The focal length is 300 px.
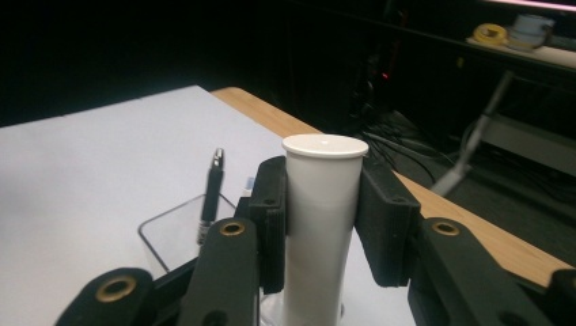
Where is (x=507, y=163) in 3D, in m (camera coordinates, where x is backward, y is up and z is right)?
(-1.830, -0.006, 1.371)

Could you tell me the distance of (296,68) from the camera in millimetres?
1587

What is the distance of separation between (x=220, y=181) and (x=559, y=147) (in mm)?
1654

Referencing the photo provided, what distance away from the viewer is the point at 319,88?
66.59 inches

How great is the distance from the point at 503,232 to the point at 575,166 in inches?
52.21

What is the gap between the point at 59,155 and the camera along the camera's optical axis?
1.322ft

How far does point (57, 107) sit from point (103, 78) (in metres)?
0.136

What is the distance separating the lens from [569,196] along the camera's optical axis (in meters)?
1.647

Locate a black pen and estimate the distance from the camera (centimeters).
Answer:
[212, 194], 21.4 centimeters

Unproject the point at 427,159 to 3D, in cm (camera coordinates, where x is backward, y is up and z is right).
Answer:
(-185.2, 2.0, 87.6)

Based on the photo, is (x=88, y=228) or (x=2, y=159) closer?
(x=88, y=228)

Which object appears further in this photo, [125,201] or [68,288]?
[125,201]

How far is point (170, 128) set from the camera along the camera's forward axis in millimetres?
491

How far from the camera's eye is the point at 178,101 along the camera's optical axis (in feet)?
1.889

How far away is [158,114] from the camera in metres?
0.523

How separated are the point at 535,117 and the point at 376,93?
2.927 ft

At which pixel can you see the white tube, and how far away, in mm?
(322, 224), 91 mm

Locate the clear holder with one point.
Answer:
(163, 235)

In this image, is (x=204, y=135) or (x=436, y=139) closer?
(x=204, y=135)

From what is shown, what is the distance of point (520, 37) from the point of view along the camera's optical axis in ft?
3.100
